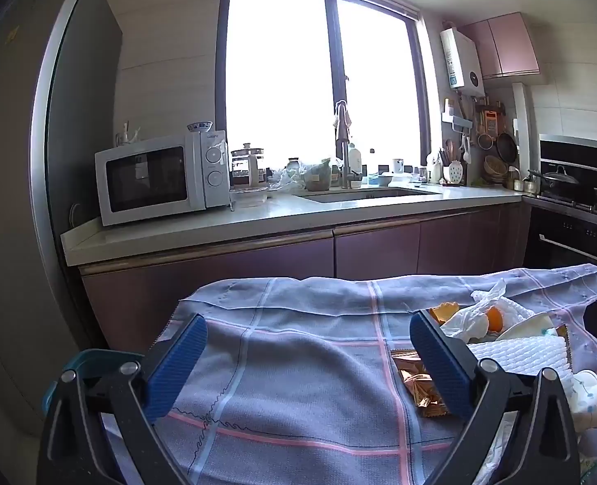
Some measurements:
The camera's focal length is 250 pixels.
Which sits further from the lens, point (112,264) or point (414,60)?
point (414,60)
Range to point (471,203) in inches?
34.3 inches
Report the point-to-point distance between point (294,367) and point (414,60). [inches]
80.5 inches
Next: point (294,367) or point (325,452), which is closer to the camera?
point (325,452)
